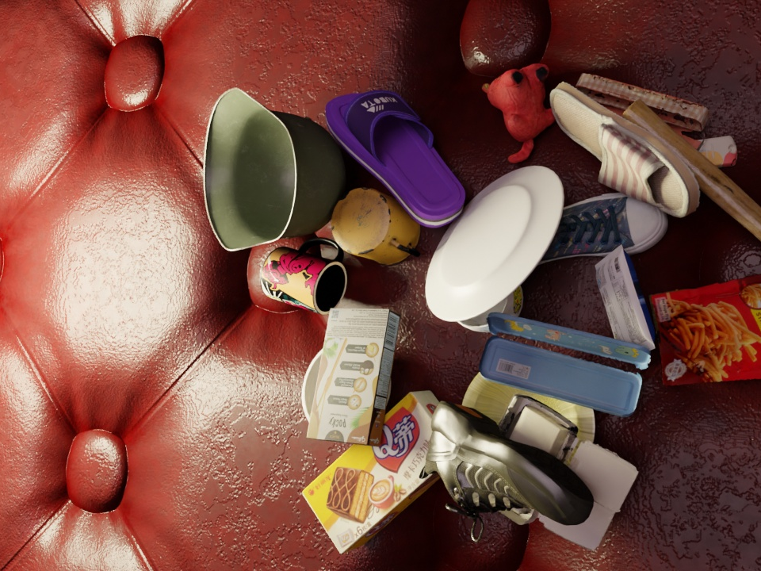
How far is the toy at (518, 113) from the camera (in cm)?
102.0
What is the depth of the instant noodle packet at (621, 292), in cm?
92.6
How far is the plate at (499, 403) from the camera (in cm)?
97.4
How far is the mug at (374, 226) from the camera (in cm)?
104.8
